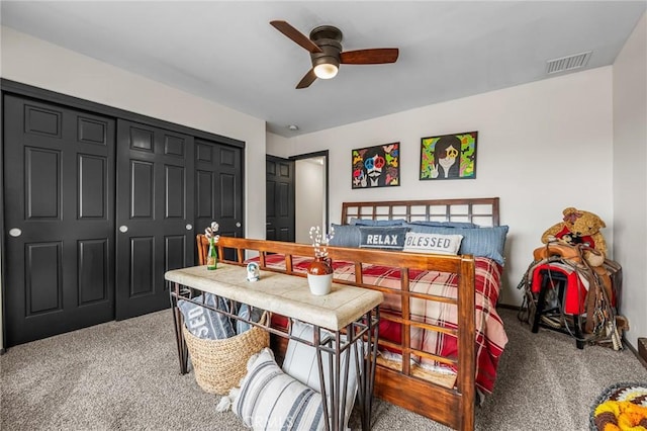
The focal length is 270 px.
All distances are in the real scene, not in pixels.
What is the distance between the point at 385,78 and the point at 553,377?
286 cm

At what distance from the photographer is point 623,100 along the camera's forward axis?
2.39 m

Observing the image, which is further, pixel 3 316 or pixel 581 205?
pixel 581 205

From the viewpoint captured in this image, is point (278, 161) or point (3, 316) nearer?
point (3, 316)

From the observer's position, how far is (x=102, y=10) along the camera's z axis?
193cm

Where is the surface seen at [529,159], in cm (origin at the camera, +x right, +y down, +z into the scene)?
(228, -62, 302)

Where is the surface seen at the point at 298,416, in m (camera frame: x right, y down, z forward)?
(-0.11, 0.90, 1.23)

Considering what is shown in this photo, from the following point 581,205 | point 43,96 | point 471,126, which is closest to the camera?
point 43,96

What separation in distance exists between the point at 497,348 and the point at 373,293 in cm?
71

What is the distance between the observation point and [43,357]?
6.76ft

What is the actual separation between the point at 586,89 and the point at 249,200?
4067mm

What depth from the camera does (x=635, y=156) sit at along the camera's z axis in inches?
85.7

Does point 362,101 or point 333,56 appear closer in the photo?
point 333,56

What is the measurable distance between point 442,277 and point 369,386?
2.75 feet

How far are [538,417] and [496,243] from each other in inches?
60.9

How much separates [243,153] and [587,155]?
13.2 ft

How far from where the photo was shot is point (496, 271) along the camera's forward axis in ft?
7.73

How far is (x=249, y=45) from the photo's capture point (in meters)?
2.30

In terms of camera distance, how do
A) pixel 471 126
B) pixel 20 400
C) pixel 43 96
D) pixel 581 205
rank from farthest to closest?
pixel 471 126 → pixel 581 205 → pixel 43 96 → pixel 20 400

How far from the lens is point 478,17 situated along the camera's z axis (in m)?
1.98

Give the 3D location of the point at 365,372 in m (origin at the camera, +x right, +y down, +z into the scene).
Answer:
(0.20, 0.76, 1.32)

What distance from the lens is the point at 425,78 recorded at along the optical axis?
9.43 feet

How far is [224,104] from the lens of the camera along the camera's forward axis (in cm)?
362
